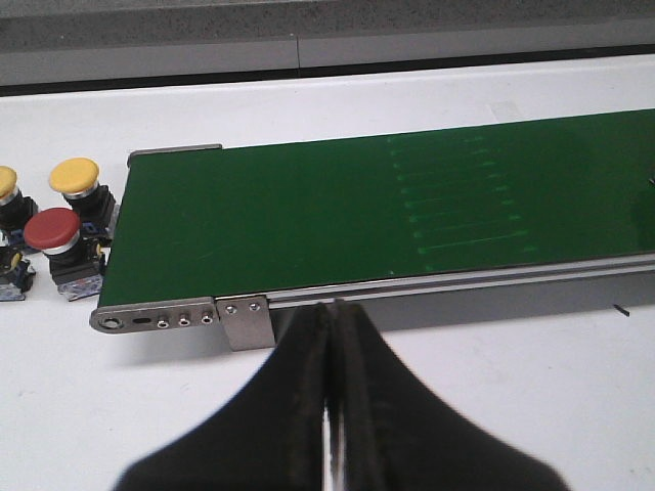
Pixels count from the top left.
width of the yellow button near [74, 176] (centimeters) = 3.6
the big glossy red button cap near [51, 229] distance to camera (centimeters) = 36.6
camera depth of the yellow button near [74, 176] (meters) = 0.402
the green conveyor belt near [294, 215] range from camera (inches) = 14.9
